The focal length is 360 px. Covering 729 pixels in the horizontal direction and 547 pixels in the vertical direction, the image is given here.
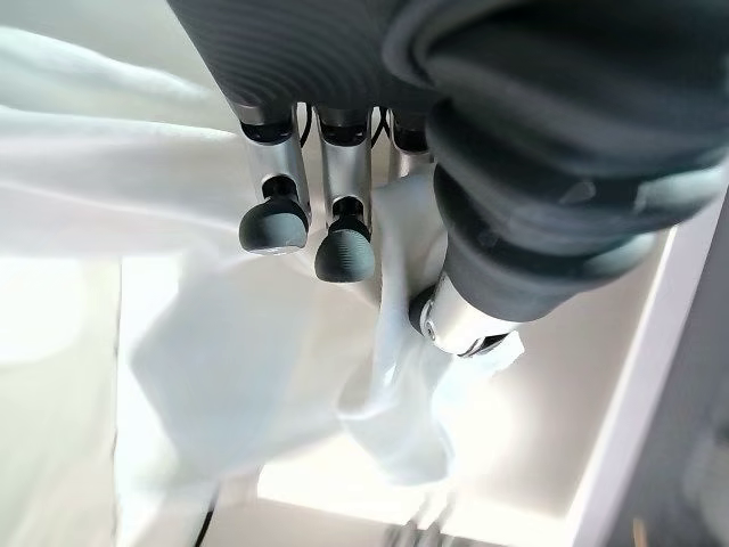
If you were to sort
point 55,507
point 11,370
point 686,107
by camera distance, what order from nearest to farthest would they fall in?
1. point 686,107
2. point 11,370
3. point 55,507

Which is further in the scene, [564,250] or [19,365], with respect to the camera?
[19,365]

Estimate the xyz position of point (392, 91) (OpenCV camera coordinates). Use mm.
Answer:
(4, -39, 70)

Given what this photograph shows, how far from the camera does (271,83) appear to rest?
0.251 feet

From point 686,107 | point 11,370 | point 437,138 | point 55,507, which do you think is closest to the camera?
point 686,107

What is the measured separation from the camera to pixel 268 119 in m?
0.104

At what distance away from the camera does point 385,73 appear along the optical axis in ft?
0.215

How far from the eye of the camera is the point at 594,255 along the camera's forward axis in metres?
0.070

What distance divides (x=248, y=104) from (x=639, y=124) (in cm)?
8.1

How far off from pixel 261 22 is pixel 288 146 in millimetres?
70

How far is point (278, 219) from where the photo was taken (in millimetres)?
124

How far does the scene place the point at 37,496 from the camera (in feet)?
1.688

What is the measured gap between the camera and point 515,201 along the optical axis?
0.198 feet

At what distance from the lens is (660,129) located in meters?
0.044

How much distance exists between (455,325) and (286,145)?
0.087 meters

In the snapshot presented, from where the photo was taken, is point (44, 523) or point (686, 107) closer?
point (686, 107)

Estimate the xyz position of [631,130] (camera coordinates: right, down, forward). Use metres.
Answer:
(0.033, -0.020, 0.045)

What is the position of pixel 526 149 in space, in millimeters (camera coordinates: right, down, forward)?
(24, -22, 55)

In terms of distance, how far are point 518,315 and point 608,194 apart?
0.047 m

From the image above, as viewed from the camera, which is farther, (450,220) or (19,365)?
(19,365)

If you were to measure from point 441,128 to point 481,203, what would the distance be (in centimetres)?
1.6

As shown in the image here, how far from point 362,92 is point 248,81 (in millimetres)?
26

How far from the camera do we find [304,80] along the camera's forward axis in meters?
0.072
